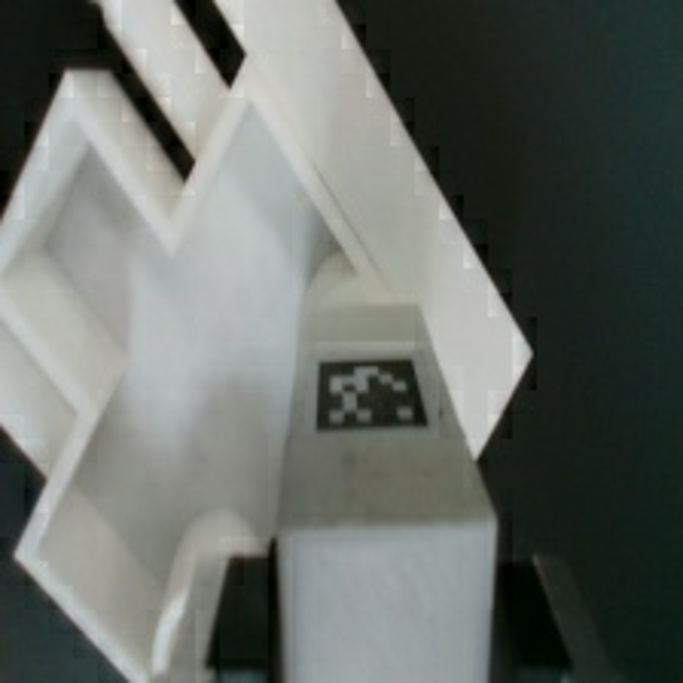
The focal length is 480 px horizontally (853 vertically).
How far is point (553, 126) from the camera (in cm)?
16.1
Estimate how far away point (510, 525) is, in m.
0.18
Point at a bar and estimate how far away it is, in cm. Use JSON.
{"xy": [382, 489], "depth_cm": 7.1}
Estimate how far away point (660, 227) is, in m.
0.17
